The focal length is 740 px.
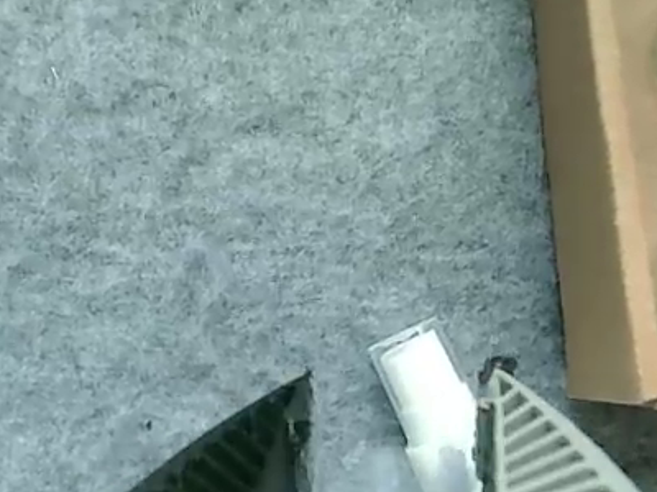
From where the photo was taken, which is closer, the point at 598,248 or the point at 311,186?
the point at 598,248

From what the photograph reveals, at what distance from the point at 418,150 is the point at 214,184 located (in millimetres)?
51

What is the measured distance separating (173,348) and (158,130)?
0.054 metres

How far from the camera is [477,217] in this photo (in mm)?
181

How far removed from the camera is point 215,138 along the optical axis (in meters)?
0.184

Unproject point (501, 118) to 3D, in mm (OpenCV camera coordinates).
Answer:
(43, -31, 185)

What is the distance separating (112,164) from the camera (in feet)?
0.600

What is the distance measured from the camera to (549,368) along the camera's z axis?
17.4 cm

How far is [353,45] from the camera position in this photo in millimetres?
188

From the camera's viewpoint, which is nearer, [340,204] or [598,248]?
[598,248]

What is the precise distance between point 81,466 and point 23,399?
0.021 meters

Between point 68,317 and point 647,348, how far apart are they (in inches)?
5.01

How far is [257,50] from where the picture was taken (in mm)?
188

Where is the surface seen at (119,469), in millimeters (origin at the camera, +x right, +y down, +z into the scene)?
(-49, 52, 171)

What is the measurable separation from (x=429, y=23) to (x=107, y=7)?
0.264ft

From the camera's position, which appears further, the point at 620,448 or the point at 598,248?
the point at 620,448

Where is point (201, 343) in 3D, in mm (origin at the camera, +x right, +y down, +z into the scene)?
(-30, 23, 175)

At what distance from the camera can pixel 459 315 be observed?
0.176 m

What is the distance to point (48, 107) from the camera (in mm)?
185

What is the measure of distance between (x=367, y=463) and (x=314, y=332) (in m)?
0.033

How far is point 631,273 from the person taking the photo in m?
0.137
